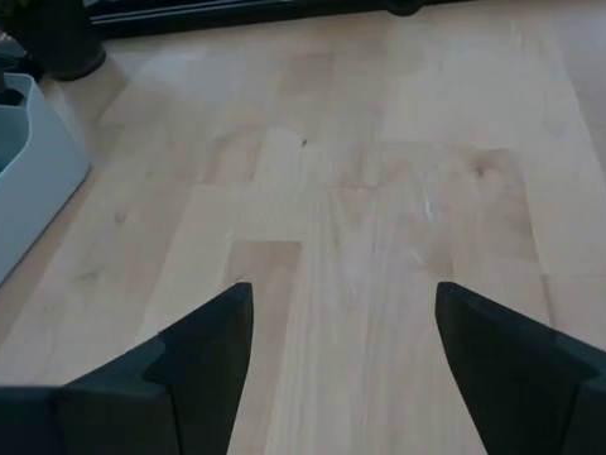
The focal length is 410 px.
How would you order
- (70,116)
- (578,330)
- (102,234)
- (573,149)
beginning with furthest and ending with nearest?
(70,116) → (102,234) → (573,149) → (578,330)

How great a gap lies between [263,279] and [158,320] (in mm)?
69

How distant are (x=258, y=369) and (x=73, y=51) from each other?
40.1cm

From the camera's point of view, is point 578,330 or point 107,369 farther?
point 578,330

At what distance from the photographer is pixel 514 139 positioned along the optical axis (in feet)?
0.92

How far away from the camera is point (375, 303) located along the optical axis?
232 mm

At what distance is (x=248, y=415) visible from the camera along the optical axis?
0.21m

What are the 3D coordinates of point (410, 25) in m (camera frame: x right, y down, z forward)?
(0.103, -0.191, 0.386)

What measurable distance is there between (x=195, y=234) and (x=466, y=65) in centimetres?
25.8

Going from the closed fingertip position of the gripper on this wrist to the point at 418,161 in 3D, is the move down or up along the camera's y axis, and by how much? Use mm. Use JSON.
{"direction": "up", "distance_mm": 67}

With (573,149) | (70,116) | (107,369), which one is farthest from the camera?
(70,116)

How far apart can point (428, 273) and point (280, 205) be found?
0.11 metres

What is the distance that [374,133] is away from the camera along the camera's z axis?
312 mm

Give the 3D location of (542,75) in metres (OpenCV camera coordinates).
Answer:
(0.186, -0.118, 0.313)

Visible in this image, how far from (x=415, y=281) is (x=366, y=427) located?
0.276ft

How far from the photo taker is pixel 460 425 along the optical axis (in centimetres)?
18.8

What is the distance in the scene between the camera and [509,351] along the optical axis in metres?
0.07

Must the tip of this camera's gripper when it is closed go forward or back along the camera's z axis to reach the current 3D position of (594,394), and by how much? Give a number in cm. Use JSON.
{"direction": "back", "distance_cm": 5.5}

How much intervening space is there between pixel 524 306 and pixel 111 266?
0.26 meters

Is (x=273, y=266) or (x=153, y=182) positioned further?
(x=153, y=182)

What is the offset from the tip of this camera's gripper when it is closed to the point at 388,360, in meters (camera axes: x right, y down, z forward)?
(0.032, 0.049, 0.102)

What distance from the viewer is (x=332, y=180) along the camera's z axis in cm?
29.3

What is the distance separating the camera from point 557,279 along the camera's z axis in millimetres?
218

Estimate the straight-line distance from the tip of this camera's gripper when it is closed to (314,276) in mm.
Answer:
141

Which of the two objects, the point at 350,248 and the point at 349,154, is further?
the point at 349,154

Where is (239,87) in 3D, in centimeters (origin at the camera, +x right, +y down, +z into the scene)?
(-5.9, -13.0, 38.2)

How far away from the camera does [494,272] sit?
0.750ft
